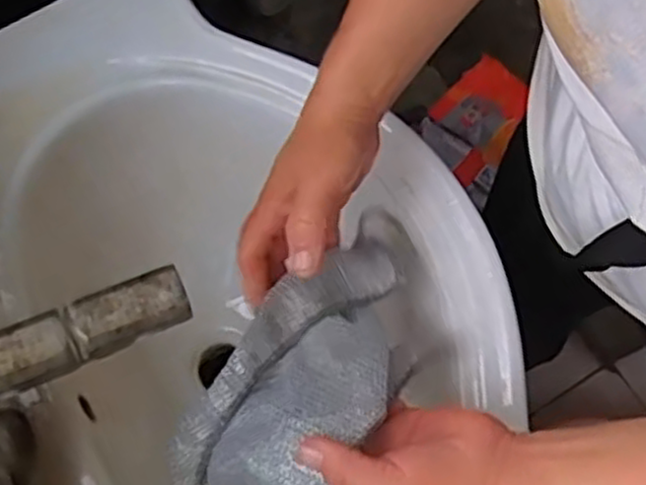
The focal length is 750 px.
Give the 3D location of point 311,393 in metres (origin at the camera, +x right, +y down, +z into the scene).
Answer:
(-0.007, 0.085, 0.433)

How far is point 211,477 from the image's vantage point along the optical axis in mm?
443

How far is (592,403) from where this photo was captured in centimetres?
115.7

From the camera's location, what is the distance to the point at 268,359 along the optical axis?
0.45 metres

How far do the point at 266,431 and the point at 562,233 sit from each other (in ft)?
0.87

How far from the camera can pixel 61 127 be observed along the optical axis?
57.5 centimetres

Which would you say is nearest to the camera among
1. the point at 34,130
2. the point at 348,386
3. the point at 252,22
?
the point at 348,386

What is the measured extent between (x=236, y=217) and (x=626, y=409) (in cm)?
74.8

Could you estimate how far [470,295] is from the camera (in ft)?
1.74

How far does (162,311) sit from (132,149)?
28.2cm

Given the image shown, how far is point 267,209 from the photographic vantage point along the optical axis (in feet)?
1.52

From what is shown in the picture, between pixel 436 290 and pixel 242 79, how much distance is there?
0.23m

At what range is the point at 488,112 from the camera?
126.1 centimetres

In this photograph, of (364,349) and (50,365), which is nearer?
(50,365)

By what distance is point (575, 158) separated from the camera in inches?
18.48

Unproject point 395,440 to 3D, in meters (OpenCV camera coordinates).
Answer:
(0.041, 0.110, 0.433)

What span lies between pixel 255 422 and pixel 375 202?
200 mm

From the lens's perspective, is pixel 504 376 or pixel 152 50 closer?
pixel 504 376

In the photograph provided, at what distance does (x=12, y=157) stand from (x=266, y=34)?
3.199 feet

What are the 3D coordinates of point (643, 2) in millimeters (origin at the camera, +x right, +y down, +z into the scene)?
(115, -87, 264)

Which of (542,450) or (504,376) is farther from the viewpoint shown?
(504,376)

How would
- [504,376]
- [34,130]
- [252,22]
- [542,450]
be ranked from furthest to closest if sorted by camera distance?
[252,22] → [34,130] → [504,376] → [542,450]

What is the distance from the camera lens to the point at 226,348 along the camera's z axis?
0.68m
